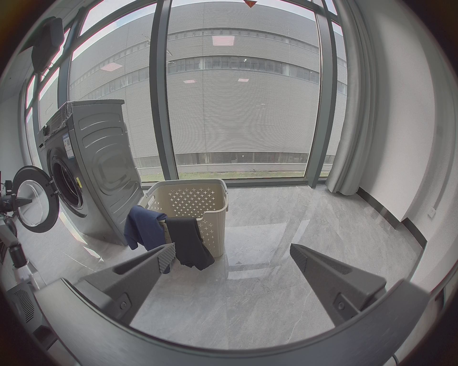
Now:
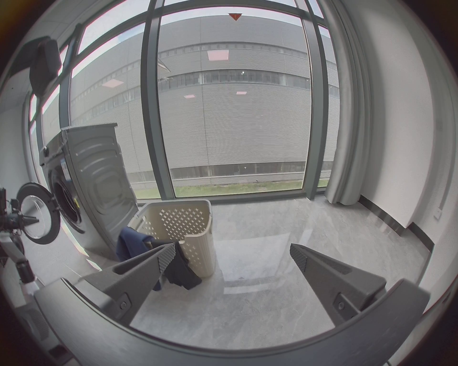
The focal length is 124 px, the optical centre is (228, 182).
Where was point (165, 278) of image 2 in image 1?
[176, 260]
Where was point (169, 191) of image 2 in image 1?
[173, 174]
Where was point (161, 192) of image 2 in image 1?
[165, 175]
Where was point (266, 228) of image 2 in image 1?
[272, 212]
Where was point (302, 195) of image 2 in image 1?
[304, 183]
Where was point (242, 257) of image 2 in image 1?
[251, 239]
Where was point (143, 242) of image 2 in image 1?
[157, 220]
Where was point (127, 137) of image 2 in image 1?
[130, 117]
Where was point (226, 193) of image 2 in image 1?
[230, 177]
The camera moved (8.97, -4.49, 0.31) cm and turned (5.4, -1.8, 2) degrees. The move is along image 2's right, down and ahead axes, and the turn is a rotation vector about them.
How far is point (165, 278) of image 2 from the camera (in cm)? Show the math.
Same point in image 1: (176, 260)
Lens distortion: too large to triangulate
Estimated depth ≈ 52.6 cm
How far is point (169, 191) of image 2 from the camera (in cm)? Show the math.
Same point in image 1: (173, 174)
Lens distortion: small
With the camera's turn undone = (173, 174) rotated by (-5.4, 1.8, -2) degrees = (178, 188)
Parallax in x = 178 - 169 = 9 px, too small to triangulate
Estimated depth ≈ 115.9 cm
